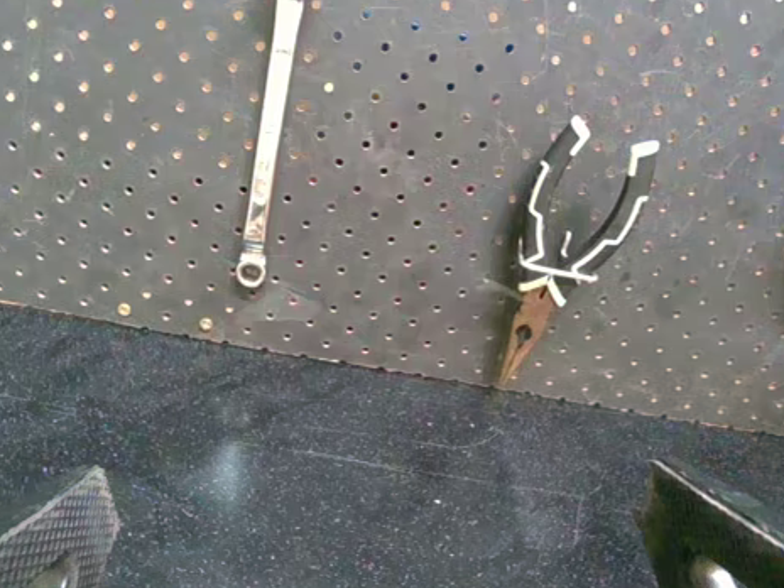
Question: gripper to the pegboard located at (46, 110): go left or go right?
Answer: left

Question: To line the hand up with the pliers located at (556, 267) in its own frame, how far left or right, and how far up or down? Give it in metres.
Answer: right: 0.10 m, down: 0.05 m

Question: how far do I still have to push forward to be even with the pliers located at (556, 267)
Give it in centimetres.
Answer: 22 cm

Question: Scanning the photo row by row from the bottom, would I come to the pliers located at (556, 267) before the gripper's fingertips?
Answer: no

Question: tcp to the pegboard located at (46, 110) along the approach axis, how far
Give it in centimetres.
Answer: 23 cm

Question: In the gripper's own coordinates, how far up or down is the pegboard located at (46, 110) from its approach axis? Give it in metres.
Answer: up: 0.03 m

